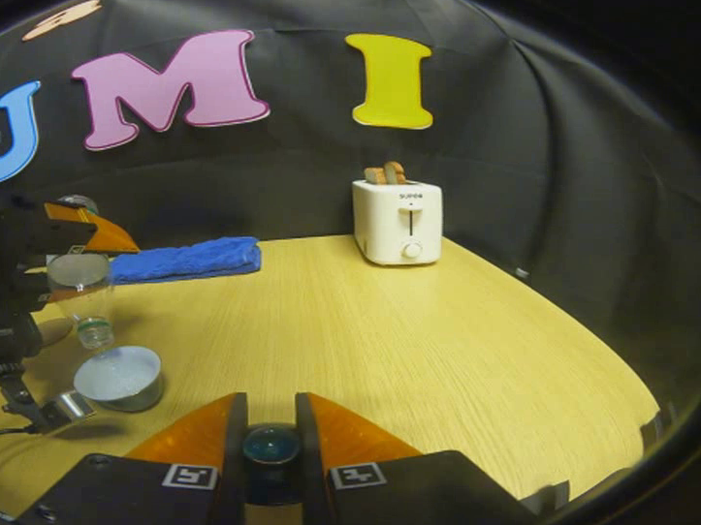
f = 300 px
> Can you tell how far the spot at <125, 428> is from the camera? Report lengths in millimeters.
142 millimeters
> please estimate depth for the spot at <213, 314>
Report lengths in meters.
0.334 meters
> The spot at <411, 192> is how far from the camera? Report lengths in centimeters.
44.3 centimeters
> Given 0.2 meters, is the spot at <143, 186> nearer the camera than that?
No
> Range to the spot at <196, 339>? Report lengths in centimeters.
27.9 centimeters
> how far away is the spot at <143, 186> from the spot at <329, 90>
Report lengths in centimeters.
43.0 centimeters
